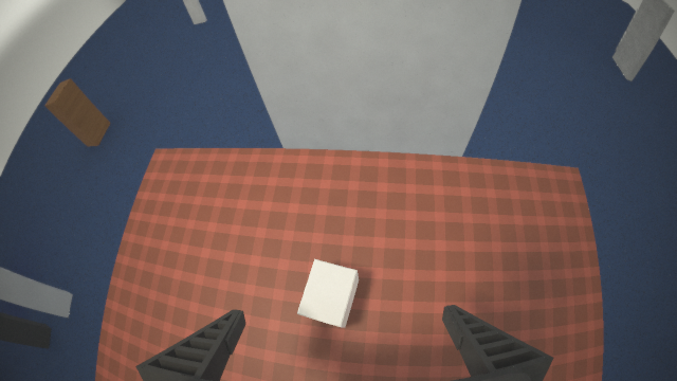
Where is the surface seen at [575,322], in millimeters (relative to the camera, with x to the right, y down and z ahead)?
(238, 132, 204)

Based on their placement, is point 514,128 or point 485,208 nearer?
point 485,208

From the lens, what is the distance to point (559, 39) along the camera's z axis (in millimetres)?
1798

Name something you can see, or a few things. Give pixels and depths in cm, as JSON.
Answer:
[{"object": "block", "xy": [329, 293], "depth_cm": 20.7}]

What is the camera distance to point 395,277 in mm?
252

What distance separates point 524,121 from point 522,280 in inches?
61.34

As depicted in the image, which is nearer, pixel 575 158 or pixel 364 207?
pixel 364 207

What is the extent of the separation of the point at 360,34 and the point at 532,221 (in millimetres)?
483

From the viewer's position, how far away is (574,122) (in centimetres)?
138.3

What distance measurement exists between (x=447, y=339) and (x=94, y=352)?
1.789m

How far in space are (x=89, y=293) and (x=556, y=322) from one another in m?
1.962

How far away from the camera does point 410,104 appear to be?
28.20 inches

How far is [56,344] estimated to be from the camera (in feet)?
3.337

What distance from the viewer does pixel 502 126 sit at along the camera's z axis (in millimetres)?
1406

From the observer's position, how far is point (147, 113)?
1.757m

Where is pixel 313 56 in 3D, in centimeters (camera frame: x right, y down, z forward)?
(-5.6, -30.2, 61.1)

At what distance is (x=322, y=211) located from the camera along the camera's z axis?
0.289 m
